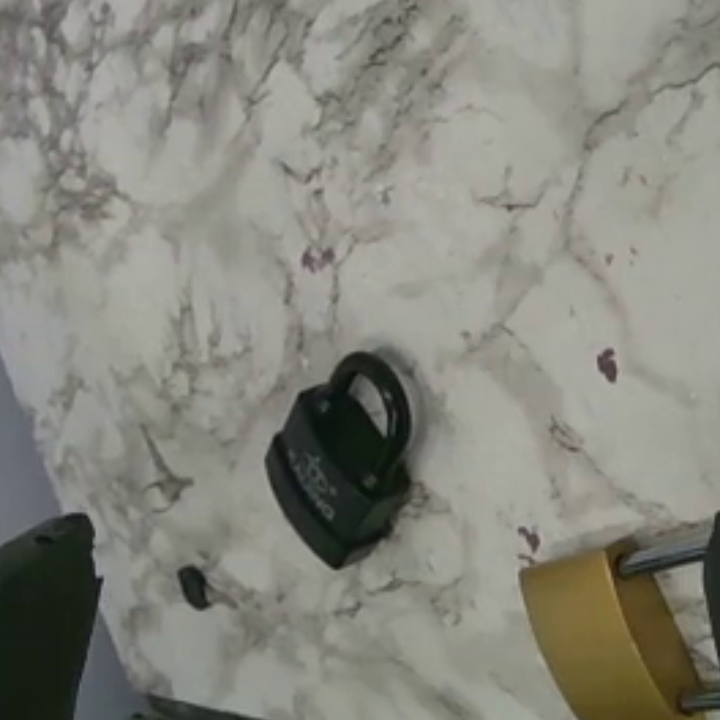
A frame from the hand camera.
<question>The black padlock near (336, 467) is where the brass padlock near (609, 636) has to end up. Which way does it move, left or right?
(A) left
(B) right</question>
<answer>(A)</answer>
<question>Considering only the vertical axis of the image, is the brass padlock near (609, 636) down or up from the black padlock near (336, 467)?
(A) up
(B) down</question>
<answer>(B)</answer>
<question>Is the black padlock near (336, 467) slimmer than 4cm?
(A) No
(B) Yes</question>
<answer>(A)</answer>
